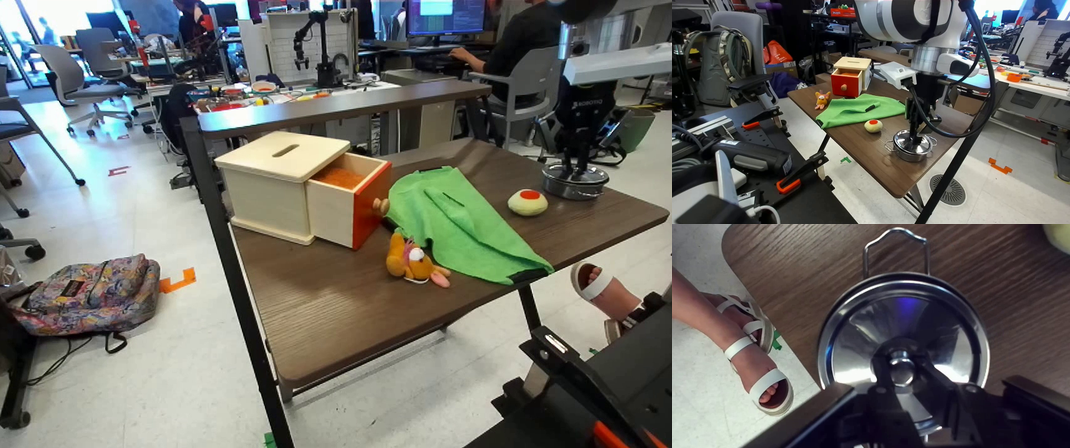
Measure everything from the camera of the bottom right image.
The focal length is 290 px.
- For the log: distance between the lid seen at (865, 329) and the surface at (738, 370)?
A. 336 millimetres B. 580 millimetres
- B
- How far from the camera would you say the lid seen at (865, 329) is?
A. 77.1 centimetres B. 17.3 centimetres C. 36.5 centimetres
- B
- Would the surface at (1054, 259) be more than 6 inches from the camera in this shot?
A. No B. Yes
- B
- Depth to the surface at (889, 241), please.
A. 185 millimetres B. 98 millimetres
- A
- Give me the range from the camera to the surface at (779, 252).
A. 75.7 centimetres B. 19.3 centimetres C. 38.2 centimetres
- B
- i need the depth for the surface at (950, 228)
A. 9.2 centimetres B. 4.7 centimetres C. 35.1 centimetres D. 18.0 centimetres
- D
